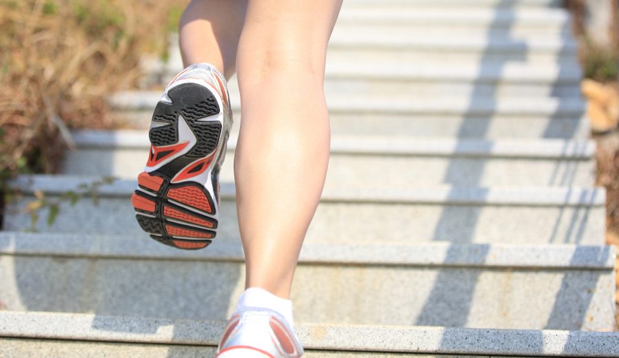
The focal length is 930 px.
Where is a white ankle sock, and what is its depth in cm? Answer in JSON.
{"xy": [266, 302], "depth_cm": 119.7}
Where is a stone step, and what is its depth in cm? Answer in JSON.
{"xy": [359, 212], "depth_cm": 197.7}
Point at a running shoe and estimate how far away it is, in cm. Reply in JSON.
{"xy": [185, 160], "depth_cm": 136.3}
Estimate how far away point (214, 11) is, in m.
1.52
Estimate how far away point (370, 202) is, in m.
1.98
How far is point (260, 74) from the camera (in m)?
1.28
